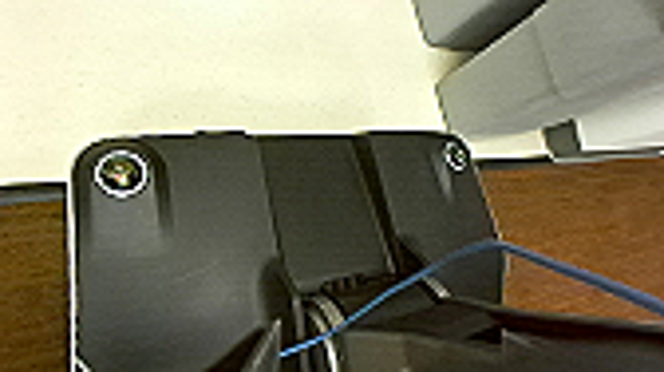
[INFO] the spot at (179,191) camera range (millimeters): 454
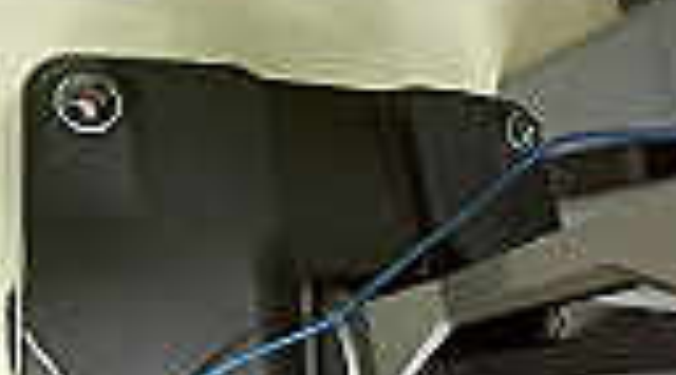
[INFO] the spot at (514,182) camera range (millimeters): 644
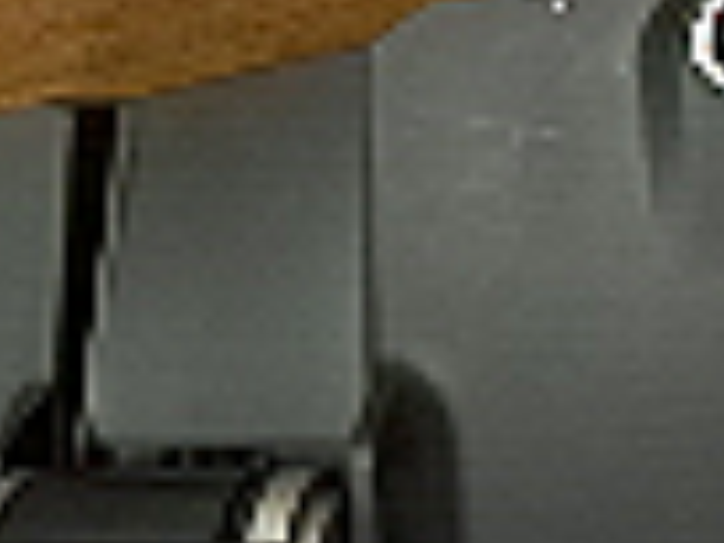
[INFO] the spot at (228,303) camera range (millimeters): 553
